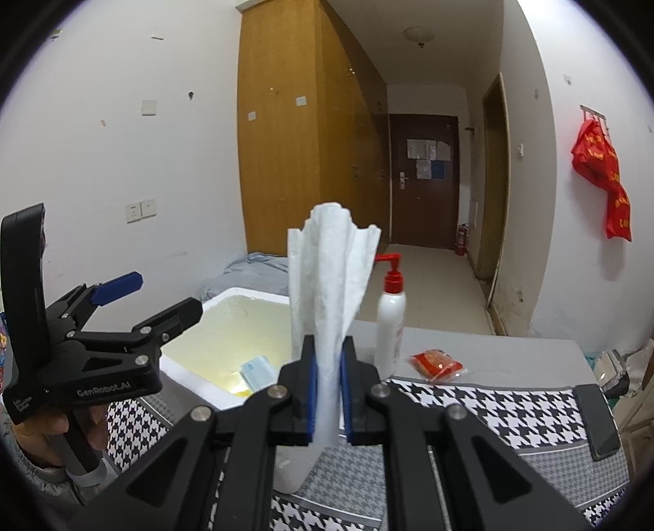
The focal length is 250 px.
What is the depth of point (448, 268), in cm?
279.9
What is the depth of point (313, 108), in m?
1.166
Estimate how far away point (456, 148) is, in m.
2.900
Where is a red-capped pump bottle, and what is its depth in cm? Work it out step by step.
Position in the image: (390, 319)
Edge pixels: (376, 316), (404, 316)
Apparent span = 404 − 376 = 28 px
Physical span ≈ 3.9 cm
Distance from the camera = focal length × physical span ÷ apparent span = 250 × 3.9 ÷ 28 = 34.8 cm
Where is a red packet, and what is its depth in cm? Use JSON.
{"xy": [437, 362], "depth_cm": 36.4}
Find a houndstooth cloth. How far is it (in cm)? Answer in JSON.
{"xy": [491, 409], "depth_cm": 27.6}
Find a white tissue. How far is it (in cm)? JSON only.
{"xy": [331, 286], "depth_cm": 11.1}
